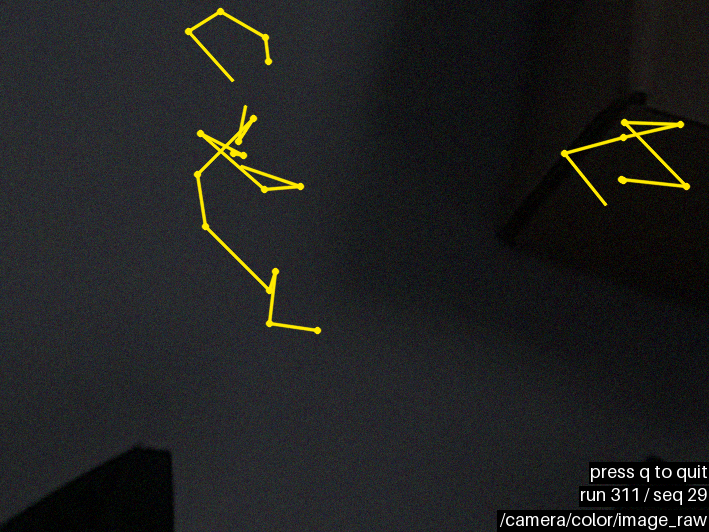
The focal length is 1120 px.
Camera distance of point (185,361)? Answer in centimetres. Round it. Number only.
20
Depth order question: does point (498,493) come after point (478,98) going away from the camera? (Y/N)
N
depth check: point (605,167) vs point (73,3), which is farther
point (73,3)
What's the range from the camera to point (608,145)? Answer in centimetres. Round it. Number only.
19
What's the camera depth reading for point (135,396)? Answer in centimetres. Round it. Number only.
19
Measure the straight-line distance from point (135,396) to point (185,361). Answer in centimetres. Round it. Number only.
1
